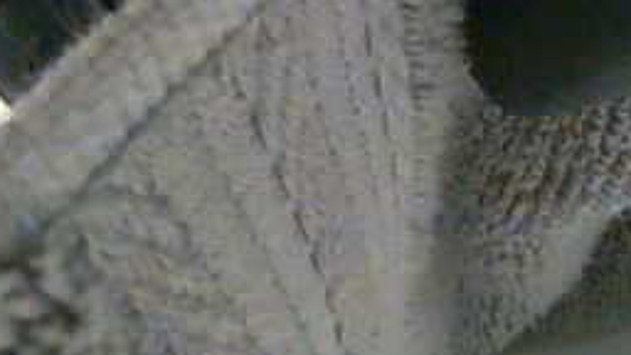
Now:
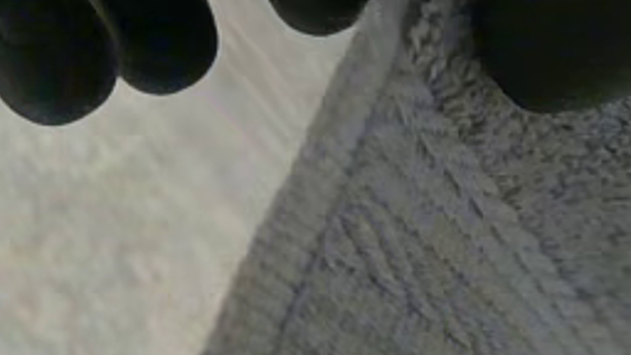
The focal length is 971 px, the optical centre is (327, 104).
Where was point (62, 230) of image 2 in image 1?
out of view
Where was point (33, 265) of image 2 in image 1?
out of view
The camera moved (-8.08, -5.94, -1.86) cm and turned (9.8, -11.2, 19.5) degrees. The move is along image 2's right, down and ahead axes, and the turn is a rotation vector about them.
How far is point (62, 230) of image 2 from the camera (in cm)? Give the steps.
In image 1: out of view, so can't triangulate
Depth ≈ 66.3 cm
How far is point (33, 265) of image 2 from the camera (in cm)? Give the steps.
In image 1: out of view, so can't triangulate
Depth ≈ 65.4 cm
